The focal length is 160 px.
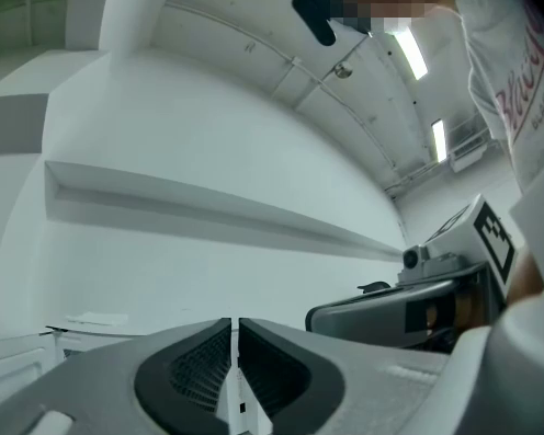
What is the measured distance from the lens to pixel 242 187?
71.7cm

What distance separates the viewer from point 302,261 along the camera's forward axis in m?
0.992

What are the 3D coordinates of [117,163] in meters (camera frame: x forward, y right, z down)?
(0.406, -0.503, -0.202)

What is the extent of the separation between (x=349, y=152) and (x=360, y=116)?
60.6 centimetres

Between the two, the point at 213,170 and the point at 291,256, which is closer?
the point at 213,170

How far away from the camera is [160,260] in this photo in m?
0.504

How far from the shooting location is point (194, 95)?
0.860 meters

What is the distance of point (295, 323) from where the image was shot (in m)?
0.762

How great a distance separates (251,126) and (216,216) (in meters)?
0.692

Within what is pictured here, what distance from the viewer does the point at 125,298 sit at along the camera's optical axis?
0.368 m

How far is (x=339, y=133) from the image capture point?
2.352 meters

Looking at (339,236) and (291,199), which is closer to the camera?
(291,199)

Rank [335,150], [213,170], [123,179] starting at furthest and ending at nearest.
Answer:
[335,150] → [213,170] → [123,179]

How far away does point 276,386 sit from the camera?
6.4cm

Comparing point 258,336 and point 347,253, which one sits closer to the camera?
point 258,336

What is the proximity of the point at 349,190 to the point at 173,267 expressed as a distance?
1.728 m

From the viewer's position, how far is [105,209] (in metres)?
0.440

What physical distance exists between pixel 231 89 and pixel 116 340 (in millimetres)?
1678

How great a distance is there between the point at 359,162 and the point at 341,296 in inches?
103.63

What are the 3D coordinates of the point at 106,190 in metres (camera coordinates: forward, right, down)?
(0.454, -0.629, -0.131)

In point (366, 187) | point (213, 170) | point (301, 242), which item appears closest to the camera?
point (213, 170)

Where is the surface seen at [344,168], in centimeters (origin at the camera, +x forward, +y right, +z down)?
(201.6, 90.4, -61.4)

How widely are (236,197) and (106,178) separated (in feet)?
1.663
